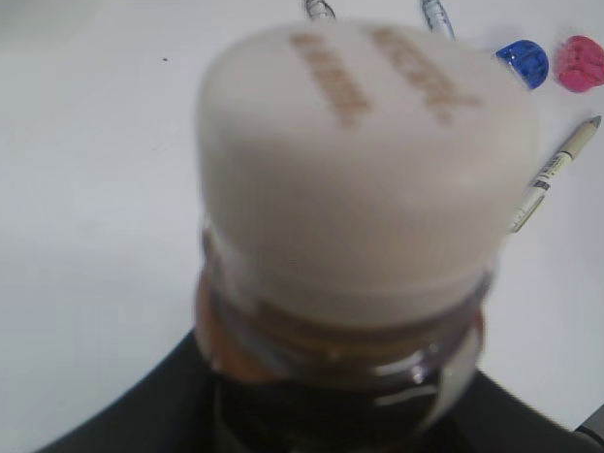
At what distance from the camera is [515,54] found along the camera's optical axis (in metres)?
0.334

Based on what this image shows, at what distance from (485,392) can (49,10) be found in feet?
0.892

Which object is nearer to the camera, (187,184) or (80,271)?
(80,271)

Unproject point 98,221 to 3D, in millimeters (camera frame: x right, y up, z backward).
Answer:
(-104, 3, -246)

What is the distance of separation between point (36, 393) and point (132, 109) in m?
0.148

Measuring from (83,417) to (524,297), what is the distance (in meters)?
0.282

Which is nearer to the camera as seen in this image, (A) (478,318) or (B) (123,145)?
(B) (123,145)

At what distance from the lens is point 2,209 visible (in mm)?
232

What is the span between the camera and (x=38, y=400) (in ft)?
0.755

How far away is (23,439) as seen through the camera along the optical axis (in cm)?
22.7

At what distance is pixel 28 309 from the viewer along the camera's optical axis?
232 millimetres

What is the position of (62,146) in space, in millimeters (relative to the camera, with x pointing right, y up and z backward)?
(-122, 40, -244)

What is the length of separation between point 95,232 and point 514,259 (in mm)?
270

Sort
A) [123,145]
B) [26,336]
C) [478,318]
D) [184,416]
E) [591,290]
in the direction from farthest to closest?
[591,290] > [478,318] > [123,145] > [26,336] > [184,416]

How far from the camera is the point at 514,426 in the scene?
0.070 m

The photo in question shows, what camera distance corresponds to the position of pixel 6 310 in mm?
229

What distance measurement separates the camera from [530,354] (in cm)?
33.3

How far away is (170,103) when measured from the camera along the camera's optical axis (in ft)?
0.867

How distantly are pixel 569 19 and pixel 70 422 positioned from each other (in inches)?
17.32

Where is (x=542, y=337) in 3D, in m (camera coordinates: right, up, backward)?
(0.168, -0.077, -0.338)

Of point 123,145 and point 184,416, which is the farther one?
point 123,145

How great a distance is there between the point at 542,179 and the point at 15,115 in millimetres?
332

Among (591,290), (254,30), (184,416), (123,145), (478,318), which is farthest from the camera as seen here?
(591,290)
